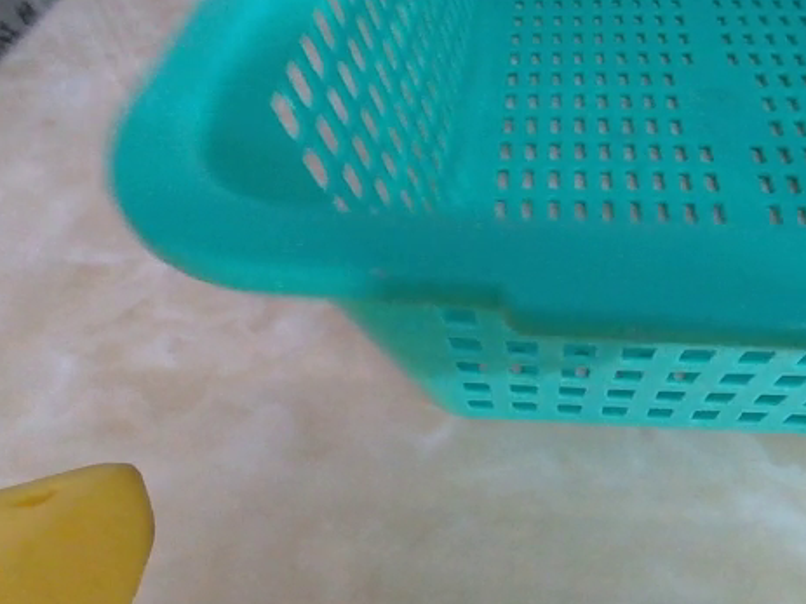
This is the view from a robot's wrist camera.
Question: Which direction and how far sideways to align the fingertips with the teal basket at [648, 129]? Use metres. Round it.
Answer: It's 0.06 m to the right.

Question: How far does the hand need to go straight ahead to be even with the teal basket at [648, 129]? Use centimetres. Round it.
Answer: Estimated 18 cm.

